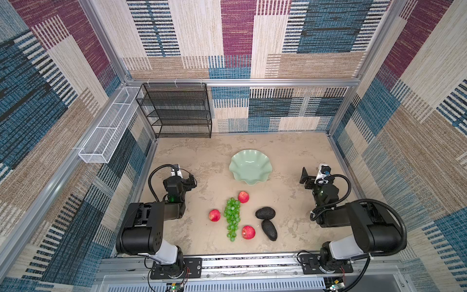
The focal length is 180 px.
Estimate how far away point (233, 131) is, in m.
1.265
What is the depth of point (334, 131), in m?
1.235
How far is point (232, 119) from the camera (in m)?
1.190
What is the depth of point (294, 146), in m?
1.175
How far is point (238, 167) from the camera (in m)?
1.052
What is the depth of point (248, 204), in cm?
92.5
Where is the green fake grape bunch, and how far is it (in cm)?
(232, 212), 85.1 cm
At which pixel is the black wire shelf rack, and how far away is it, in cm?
(173, 110), 112.9 cm
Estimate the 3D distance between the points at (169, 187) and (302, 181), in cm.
57.8
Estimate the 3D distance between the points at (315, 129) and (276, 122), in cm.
28.0
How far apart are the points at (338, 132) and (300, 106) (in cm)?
31.8
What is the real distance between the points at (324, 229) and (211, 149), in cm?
74.0
